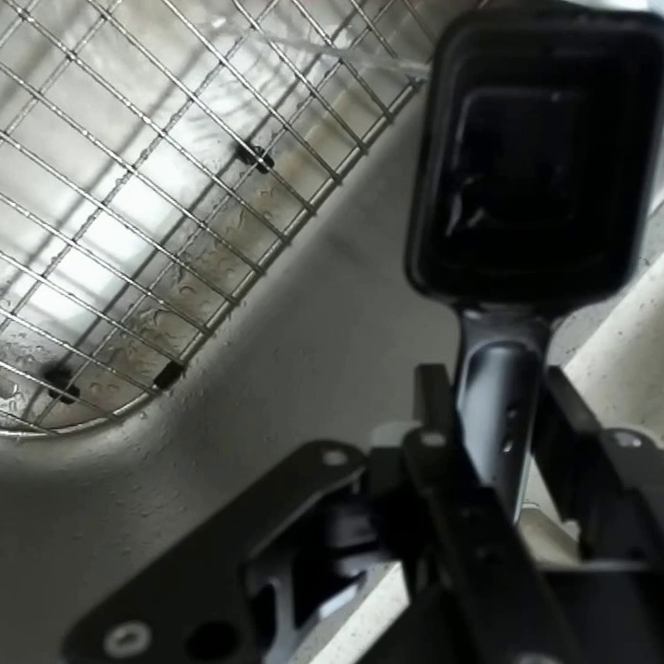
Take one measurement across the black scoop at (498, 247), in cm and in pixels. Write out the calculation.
Actual size ≈ 4.6 cm
Opposite edges: (410, 231), (630, 272)
Size in the image = √((630 - 410)² + (272 - 231)²) = 224 px
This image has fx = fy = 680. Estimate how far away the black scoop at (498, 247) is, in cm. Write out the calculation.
Distance from the camera = focal length · actual size / size in the image = 680 · 4.6 / 224 = 14.0 cm
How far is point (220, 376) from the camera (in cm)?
45.4
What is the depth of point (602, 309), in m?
0.303
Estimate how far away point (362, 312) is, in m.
0.422
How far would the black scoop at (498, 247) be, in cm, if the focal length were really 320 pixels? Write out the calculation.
Distance from the camera = focal length · actual size / size in the image = 320 · 4.6 / 224 = 6.6 cm
